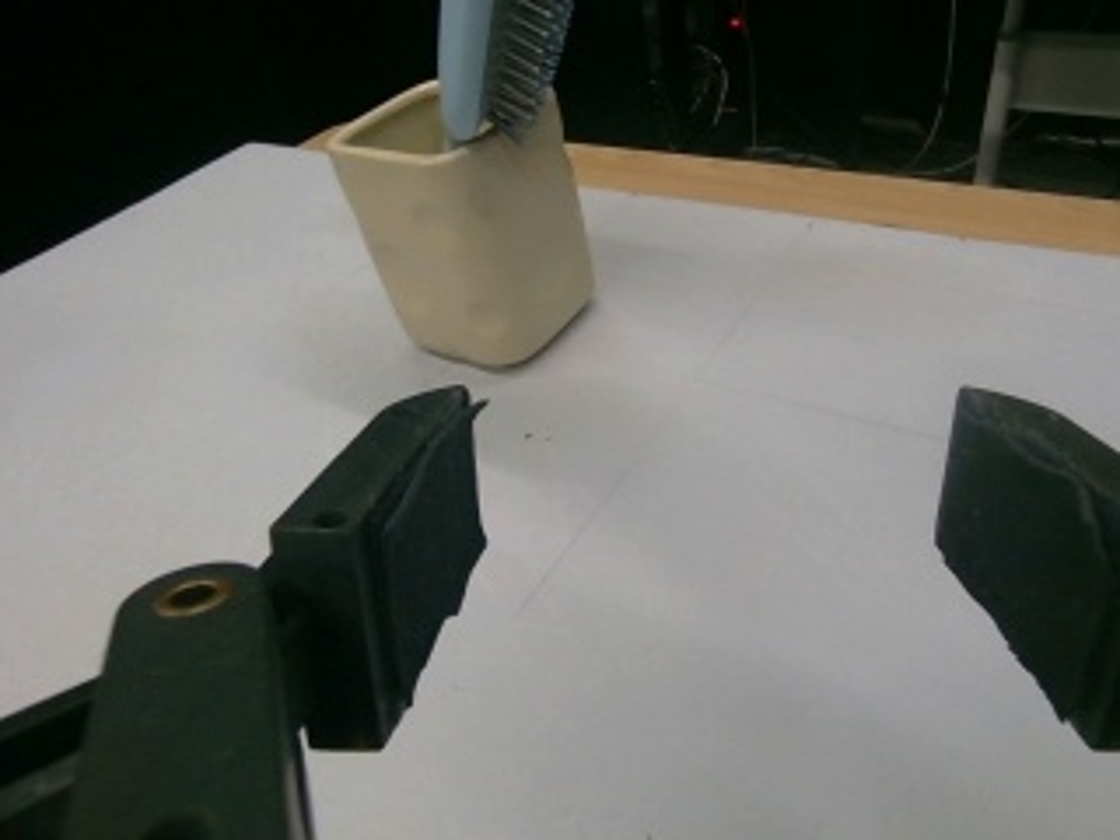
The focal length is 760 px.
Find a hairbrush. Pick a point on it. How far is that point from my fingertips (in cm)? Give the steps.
Where the fingertips would meet: pixel (709, 464), depth ~ 11.2 cm
Hairbrush: pixel (498, 54), depth ~ 26.4 cm
Forward = object depth - fingertip depth = 26.4 - 11.2 = 15.2 cm
Right of the fingertips ~ -6.1 cm
Down from the fingertips ~ -13.4 cm
Total distance = sqrt(forward**2 + right**2 + down**2) = sqrt(15.2**2 + (-6.1)**2 + (-13.4)**2) = 21.2 cm
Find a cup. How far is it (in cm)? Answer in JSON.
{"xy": [470, 239], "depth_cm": 30.8}
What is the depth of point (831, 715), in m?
0.219
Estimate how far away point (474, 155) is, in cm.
29.1
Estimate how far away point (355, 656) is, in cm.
7.1
